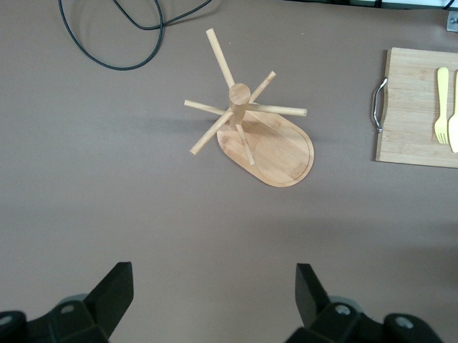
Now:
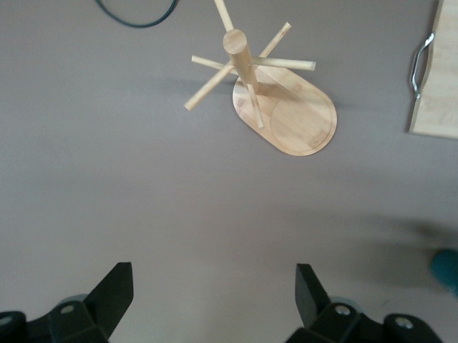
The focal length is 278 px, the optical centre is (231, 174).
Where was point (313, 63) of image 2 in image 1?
[305, 111]
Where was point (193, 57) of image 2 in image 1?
[186, 101]
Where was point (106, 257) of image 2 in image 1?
hidden
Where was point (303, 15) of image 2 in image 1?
[277, 60]
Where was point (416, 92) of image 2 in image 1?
[378, 126]
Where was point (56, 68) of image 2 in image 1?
[31, 109]
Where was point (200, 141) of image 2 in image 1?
[186, 177]
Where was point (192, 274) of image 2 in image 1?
[182, 312]
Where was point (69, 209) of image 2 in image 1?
[45, 256]
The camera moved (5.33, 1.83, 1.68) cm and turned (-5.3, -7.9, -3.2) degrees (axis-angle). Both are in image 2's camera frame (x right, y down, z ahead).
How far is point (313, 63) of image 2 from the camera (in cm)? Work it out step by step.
Same point in image 1: (305, 111)
Lens distortion: small
Corrected for the turn = (305, 111) rotated by (5.3, 7.9, 3.2) degrees = (355, 85)
Disparity in x = 355 - 313 = 42 px
Pixels from centre = 355 - 231 = 124 px
Depth = (focal length * move right - pixels from centre * move ahead) / disparity = (278 * 5.33 - 124 * 1.68) / 42 = (1481.74 - 208.32) / 42 = 1273.42 / 42 = 30.3 cm
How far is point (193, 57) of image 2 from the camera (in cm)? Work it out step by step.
Same point in image 1: (186, 101)
Lens distortion: small
Corrected for the turn = (186, 101) rotated by (5.3, 7.9, 3.2) degrees = (229, 72)
Disparity in x = 229 - 193 = 36 px
Pixels from centre = 229 - 231 = -2 px
Depth = (focal length * move right - pixels from centre * move ahead) / disparity = (278 * 5.33 - (-2) * 1.68) / 36 = (1481.74 - (-3.36)) / 36 = 1485.1 / 36 = 41.3 cm
